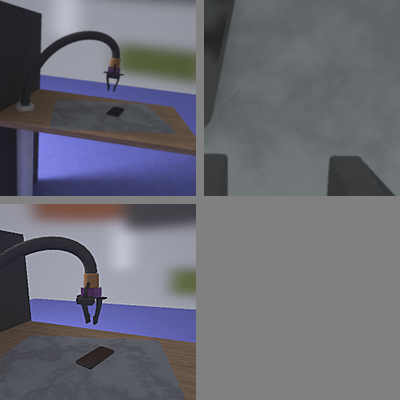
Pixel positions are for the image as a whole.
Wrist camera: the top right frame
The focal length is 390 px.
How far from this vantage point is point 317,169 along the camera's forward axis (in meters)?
0.221

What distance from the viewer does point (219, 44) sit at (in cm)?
18.6

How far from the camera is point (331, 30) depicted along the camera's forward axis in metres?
0.200

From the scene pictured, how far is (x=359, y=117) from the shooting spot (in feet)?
0.707

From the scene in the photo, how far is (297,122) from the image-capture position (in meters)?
0.212

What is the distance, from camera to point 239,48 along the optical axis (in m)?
0.196

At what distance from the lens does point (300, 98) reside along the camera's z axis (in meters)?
0.208

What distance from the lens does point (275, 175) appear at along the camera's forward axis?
0.218 m

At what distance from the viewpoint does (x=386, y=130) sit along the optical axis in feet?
0.721
